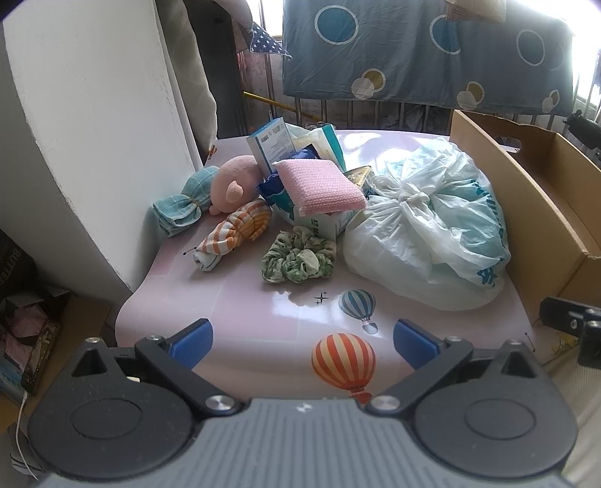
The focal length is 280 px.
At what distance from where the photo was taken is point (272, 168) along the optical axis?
15.10 inches

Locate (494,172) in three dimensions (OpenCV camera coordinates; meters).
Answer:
(0.247, -0.107, 0.288)

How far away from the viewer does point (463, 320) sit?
24.2 centimetres

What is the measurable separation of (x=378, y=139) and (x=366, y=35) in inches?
37.28

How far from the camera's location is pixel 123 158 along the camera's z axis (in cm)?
32.0

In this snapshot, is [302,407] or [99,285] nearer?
[302,407]

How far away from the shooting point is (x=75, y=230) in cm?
27.1

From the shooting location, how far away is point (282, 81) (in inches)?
49.90

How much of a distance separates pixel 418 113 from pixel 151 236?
1.471m

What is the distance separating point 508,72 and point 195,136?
152.0cm

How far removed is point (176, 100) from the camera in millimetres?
424

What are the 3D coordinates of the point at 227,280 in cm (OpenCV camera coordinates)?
(-8.8, 2.9, 32.4)

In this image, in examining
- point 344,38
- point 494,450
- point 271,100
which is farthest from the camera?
point 271,100

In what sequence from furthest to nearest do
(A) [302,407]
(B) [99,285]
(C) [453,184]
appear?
(B) [99,285], (C) [453,184], (A) [302,407]

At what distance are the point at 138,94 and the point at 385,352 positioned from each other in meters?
0.468

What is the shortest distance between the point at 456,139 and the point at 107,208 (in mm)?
545

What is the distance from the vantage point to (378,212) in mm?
284

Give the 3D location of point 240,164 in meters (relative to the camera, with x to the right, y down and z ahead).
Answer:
(-0.088, -0.131, 0.383)

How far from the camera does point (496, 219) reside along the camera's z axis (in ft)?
0.786

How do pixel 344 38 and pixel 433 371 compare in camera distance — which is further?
pixel 344 38

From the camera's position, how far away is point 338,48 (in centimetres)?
108.6

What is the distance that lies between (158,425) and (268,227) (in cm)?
34.6

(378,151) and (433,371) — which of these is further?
(378,151)
